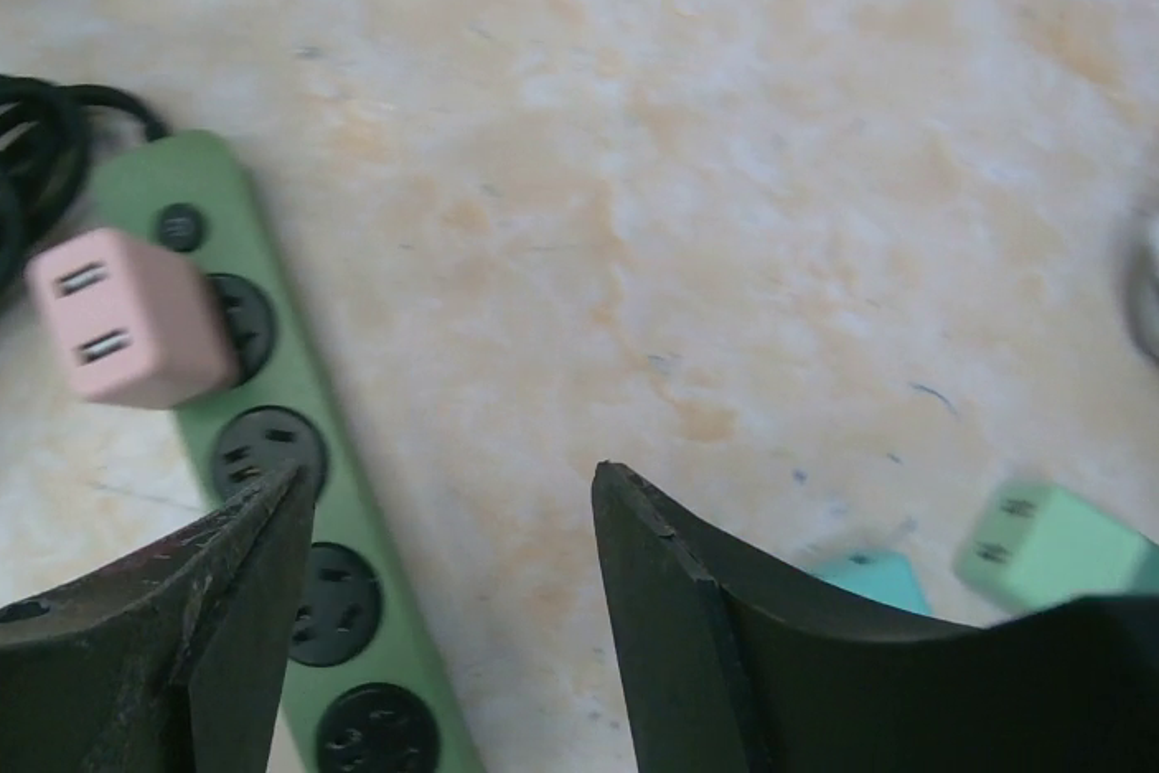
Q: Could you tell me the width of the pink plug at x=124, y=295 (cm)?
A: 4.5 cm or so.
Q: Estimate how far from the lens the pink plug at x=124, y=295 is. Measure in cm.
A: It's about 17.1 cm away.
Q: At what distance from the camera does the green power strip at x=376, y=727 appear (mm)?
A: About 208 mm from the camera.
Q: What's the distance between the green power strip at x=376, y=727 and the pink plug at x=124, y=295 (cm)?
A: ~13.9 cm
